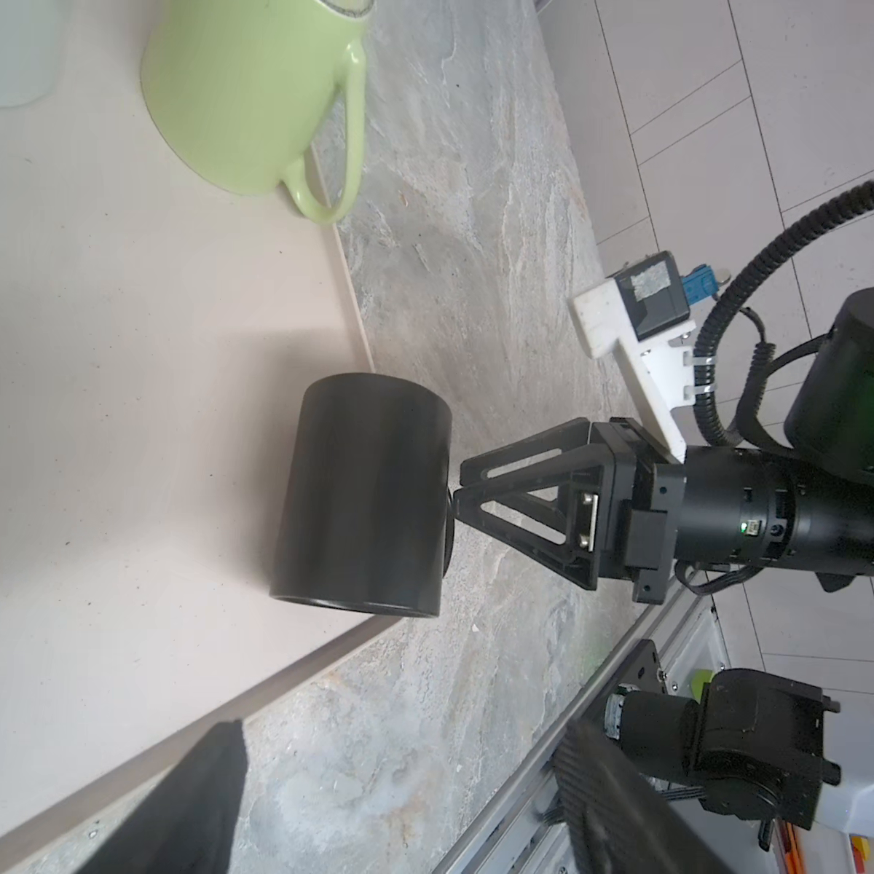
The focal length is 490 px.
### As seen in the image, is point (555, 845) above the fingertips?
No.

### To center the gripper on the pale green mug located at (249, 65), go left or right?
Left.

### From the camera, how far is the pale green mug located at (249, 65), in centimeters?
21.2 centimetres.

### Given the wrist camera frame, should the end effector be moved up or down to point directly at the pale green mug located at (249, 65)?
Up.

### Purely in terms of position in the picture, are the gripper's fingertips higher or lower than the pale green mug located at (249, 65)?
Lower.

